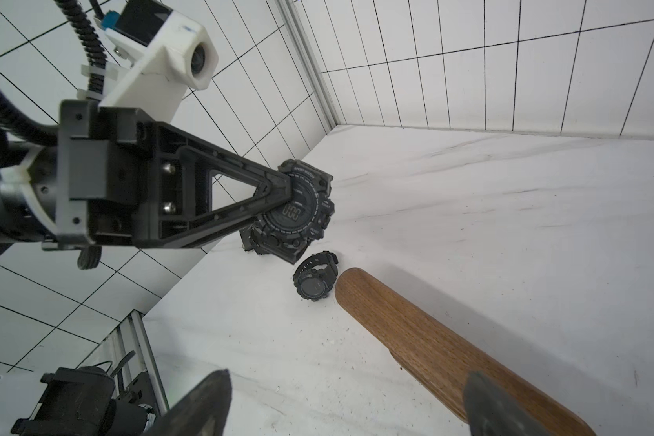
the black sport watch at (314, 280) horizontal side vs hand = left
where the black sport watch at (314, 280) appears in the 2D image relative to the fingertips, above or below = above
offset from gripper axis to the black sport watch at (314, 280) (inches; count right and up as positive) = [-2.1, -6.0]
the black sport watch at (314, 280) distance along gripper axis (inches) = 10.8
